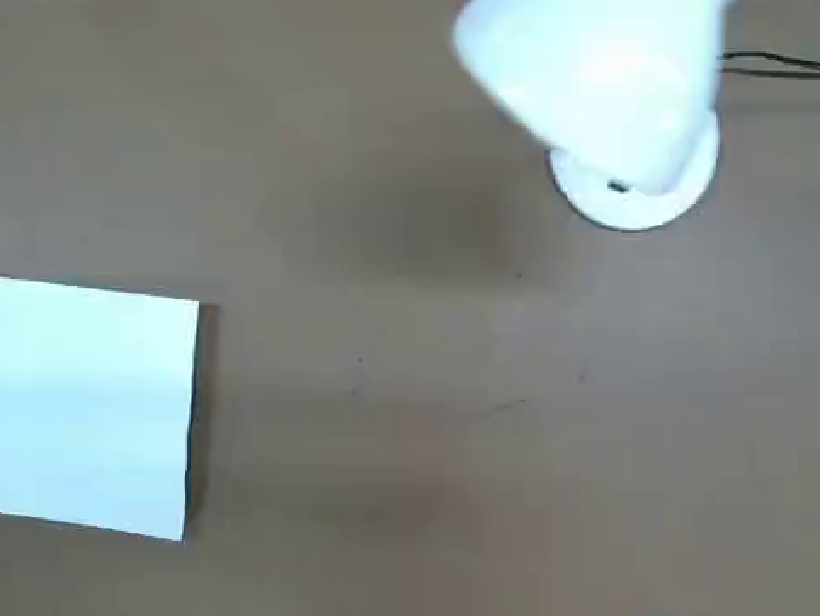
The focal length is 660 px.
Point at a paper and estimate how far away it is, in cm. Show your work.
Pixel: (74, 376)
Opposite edges: (54, 520), (82, 289)
Size in pixels = sqrt((82 - 54)**2 + (520 - 289)**2) = 233 px
Physical size ~ 20.7 cm
Distance from the camera = focal length * physical size / size in pixels = 660 * 20.7 / 233 = 58.6 cm
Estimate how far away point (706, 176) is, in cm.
54.7
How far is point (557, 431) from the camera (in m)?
0.569
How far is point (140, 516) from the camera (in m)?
0.579
